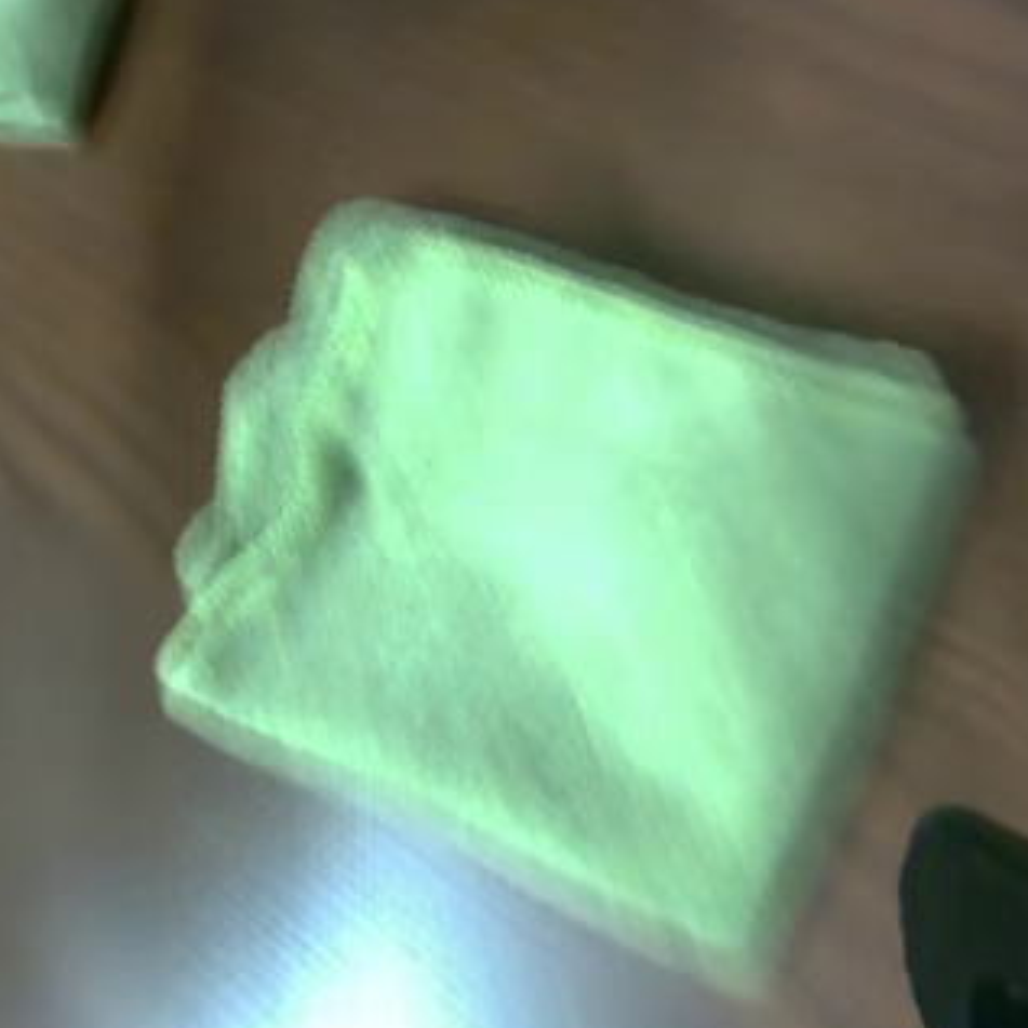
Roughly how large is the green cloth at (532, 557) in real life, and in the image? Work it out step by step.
True size ≈ 15.7 cm
Opposite edges: (223, 435), (887, 697)
Size in pixels = √((887 − 223)² + (697 − 435)²) = 714 px
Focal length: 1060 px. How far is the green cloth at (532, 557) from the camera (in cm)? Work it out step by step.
Depth = focal length × true size ÷ size in pixels = 1060 × 15.7 ÷ 714 = 23.3 cm
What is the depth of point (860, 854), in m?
0.218
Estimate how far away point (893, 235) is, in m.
0.231
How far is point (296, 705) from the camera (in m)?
0.233
